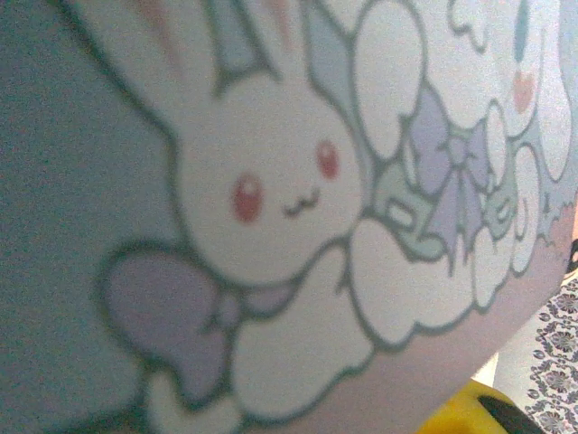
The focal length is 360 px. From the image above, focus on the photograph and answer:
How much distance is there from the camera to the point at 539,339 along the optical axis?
1.820 ft

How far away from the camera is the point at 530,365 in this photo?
1.809ft

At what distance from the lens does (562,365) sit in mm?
529
